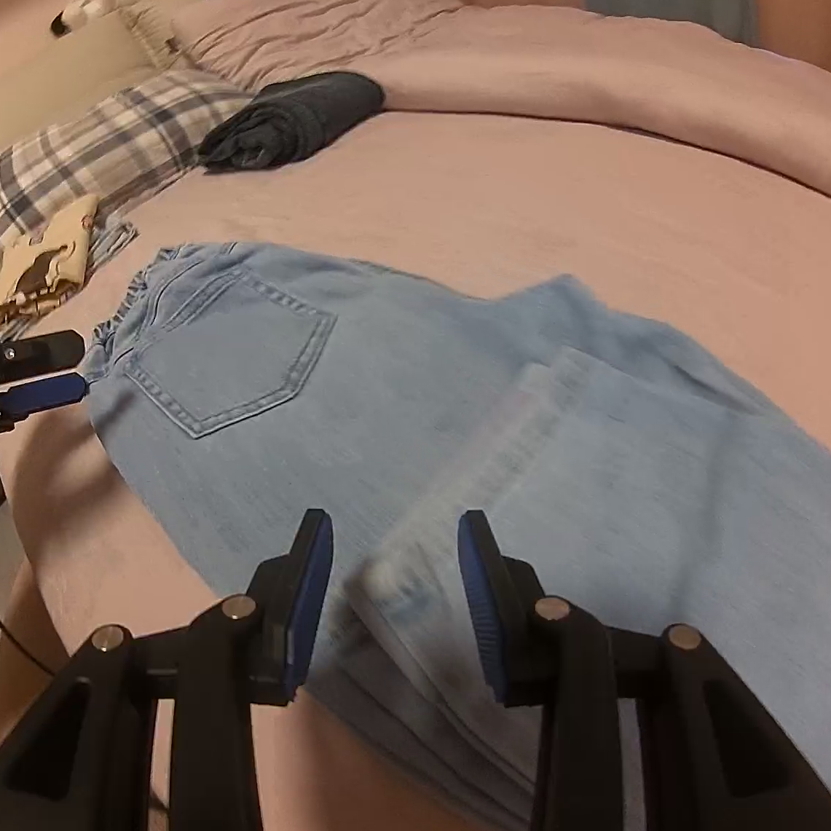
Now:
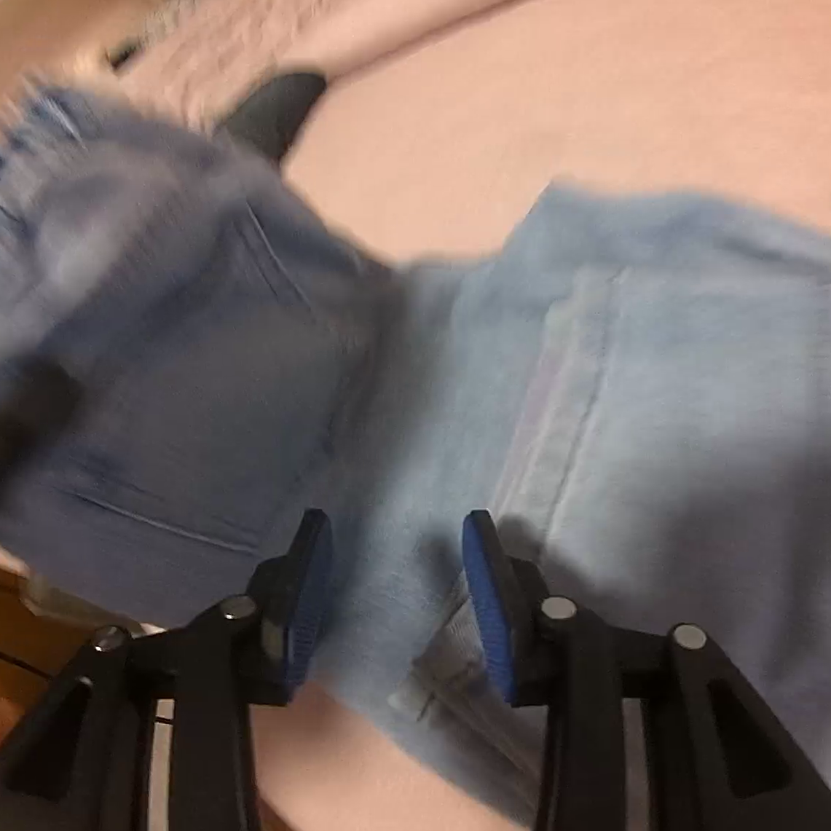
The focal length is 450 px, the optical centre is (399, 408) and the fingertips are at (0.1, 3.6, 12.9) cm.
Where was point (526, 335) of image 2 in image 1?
[497, 368]
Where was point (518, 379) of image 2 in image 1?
[484, 397]
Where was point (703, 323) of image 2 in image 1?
[644, 411]
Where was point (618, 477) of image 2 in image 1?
[554, 491]
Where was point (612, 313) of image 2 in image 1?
[580, 385]
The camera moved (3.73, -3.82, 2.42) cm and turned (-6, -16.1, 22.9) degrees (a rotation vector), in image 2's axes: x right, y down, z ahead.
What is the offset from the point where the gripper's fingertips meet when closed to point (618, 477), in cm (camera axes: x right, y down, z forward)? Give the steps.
Same point in image 1: (554, 491)
Lens distortion: significant, but it mostly cancels in the depth
Without the rotation = (554, 491) rotated by (6, 16.1, -22.9) degrees = (725, 349)
Parallax in y = 349 − 477 = -128 px
Pixels from centre = 349 − 408 = -59 px
Depth = (focal length × move down − pixels from centre × move ahead) / parallax = (450 × (-3.82) − (-59) × 2.42) / (-128) = (-1719 − (-142.78)) / (-128) = -1576.22 / (-128) = 12.3 cm
Right of the camera ≈ 6.6 cm
Down from the camera ≈ 2.1 cm
From the fingertips = (right, down, depth) − fingertips = (6.6, 2.1, 12.3) − (0.1, 3.6, 12.9) = (6.5, -1.5, -0.6) cm
Would the fingertips close on that exact spot? no
